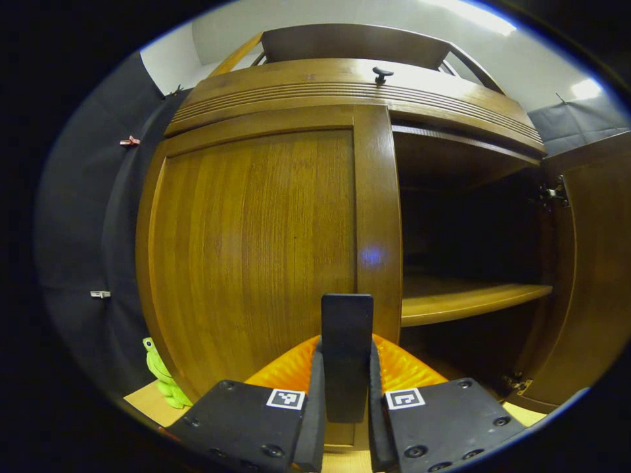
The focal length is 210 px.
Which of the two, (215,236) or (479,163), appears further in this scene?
(479,163)

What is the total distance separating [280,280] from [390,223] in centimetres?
10.0

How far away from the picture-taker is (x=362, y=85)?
0.605ft

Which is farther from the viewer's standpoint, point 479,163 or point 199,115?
point 479,163

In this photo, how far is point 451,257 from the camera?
0.466m

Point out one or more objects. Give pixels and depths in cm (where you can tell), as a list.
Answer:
- small dark knob [382, 74]
- wooden shelf [470, 298]: 19.0 cm
- shoe cabinet [345, 85]: 18.6 cm
- green toy [164, 377]

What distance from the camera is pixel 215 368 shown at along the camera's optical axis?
0.165 m

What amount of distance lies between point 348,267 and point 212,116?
247 mm

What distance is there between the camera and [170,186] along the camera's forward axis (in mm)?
188

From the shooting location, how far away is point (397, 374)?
0.245 ft

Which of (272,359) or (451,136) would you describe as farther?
(451,136)

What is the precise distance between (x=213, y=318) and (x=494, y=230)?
0.471m

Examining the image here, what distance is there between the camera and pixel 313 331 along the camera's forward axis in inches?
6.15

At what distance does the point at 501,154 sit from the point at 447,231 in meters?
0.334

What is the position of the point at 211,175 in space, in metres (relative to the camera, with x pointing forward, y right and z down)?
(0.182, -0.104, -0.068)

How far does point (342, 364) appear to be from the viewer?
0.100 m

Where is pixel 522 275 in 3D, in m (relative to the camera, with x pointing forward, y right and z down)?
(0.210, 0.333, 0.073)

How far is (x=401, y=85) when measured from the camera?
18.0 cm
